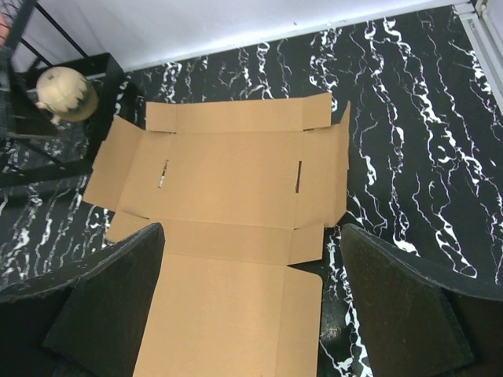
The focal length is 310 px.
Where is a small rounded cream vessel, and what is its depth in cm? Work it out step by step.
Pixel: (67, 93)
Opposite edges: (63, 67), (69, 121)
Apparent size = sqrt((69 - 63)^2 + (121 - 67)^2) = 54 px
Physical size ≈ 10.6 cm
Distance from the camera = focal length * physical size / apparent size = 310 * 10.6 / 54 = 60.9 cm
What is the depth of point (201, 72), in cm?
67.6
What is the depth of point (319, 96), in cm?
55.0
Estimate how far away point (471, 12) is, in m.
0.572
